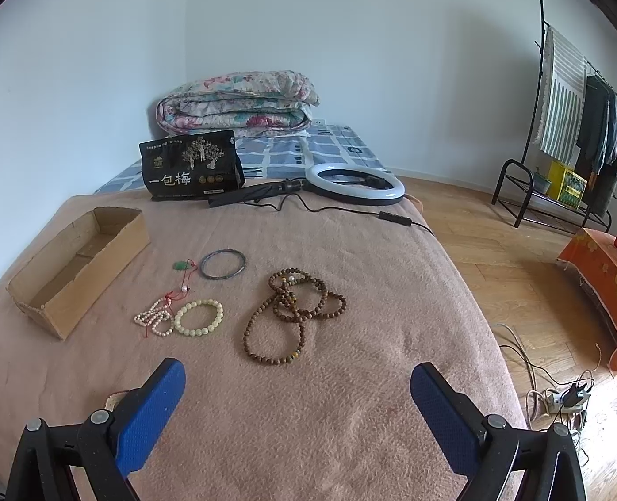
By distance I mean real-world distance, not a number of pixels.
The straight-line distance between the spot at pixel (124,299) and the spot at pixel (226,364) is 195 mm.
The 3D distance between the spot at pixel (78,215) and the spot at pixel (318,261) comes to 646 mm.
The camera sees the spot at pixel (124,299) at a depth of 321 mm.
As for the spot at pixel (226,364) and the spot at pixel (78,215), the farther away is the spot at pixel (78,215).
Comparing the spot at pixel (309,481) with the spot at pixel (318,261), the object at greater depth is the spot at pixel (318,261).
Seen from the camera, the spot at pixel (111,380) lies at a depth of 221 mm.
